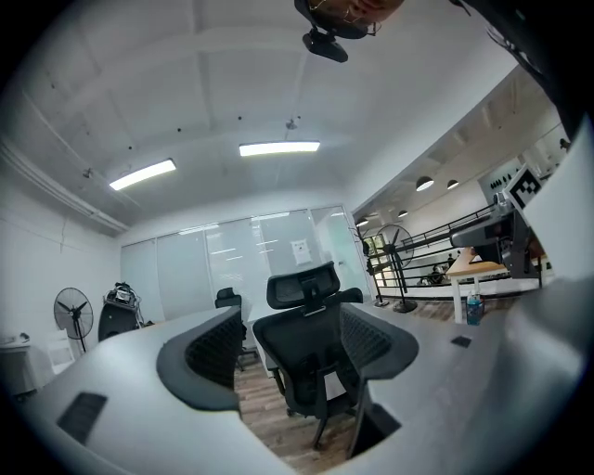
### For this image, determine the depth of pixel (213, 188).
2.44 m

### What's the depth to pixel (359, 266)?
2.80 m

### Depth of pixel (344, 202) from the viewer?
3.20 m

### So how far away from us is pixel (191, 246) in this picture?
2.05 m

### i need the depth for pixel (355, 210)
2.97 m

### Work out which of pixel (215, 169) and pixel (171, 245) is closer to the camera.
pixel (171, 245)

